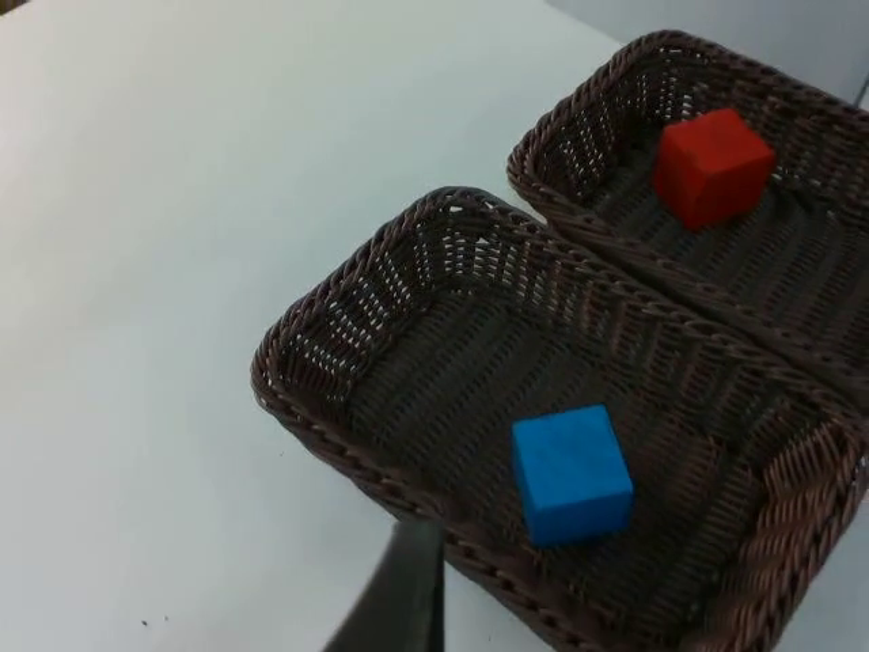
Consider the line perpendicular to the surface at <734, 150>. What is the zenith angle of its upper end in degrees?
1 degree
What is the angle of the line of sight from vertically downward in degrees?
35 degrees
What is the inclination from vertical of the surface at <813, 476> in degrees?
22 degrees
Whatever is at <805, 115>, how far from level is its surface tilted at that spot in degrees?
71 degrees
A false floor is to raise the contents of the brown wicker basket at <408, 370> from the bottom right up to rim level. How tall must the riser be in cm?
5.3 cm
